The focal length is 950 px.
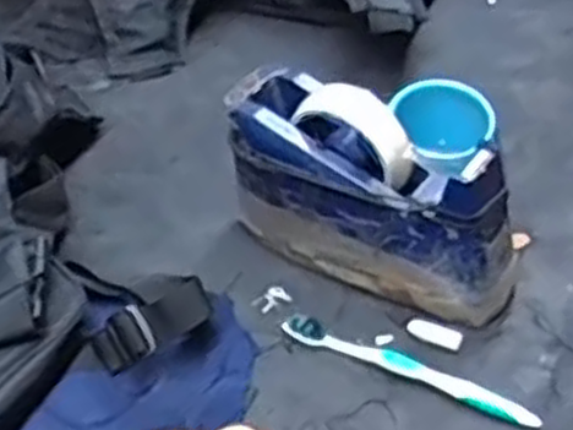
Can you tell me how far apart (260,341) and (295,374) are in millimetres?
37

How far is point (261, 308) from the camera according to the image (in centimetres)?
66.3

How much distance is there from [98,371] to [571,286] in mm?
322

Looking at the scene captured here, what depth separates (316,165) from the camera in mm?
627

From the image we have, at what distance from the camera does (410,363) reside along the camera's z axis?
1.961ft

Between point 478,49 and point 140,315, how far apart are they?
0.41 metres

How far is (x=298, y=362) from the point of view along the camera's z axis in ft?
2.04

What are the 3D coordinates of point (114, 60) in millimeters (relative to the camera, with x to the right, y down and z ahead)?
(-145, -133, 870)

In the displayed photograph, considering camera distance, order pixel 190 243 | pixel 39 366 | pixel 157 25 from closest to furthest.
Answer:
1. pixel 39 366
2. pixel 190 243
3. pixel 157 25

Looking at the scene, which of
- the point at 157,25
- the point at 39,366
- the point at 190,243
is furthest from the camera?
the point at 157,25

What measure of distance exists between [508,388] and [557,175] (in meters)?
0.22

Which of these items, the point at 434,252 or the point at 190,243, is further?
the point at 190,243

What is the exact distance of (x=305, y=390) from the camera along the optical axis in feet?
1.99

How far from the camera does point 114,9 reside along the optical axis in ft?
2.84

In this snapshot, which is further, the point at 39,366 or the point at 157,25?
the point at 157,25

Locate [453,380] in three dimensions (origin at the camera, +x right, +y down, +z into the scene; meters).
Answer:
(0.105, 0.104, 0.585)

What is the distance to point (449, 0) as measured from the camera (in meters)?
0.90

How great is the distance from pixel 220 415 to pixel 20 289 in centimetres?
14.0

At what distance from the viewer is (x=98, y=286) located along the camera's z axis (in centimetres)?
65.4

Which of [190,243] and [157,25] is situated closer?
[190,243]

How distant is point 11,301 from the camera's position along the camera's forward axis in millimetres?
593

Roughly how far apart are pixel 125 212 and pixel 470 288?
0.906 ft

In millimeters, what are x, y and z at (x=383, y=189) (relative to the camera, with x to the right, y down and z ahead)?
(63, -17, 608)
